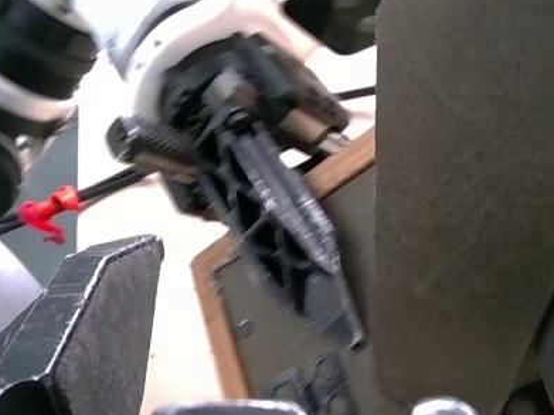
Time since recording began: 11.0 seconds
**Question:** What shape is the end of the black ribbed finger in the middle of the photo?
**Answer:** Tapered to a narrow tip

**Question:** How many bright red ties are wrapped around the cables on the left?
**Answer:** There is one red tie around the cables.

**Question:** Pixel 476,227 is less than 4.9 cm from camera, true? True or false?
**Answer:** false

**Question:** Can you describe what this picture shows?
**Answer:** A close view from a robot's gripper shows another robot arm with a black ribbed finger reaching over a wood-edged board on a pale surface.

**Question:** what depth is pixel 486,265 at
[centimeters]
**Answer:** 9.2 cm

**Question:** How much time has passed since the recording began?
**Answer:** 11.0 seconds have passed since the recording began.

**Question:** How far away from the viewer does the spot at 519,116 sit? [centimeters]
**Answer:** 8.1 cm

